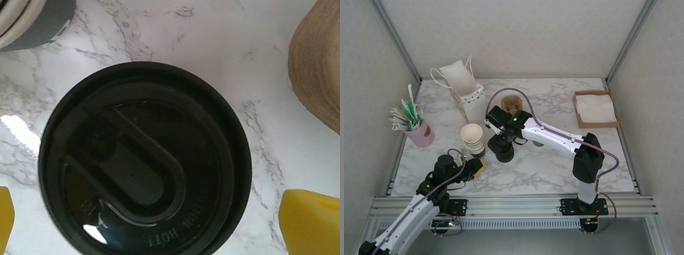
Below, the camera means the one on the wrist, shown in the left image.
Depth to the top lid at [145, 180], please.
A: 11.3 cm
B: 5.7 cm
A
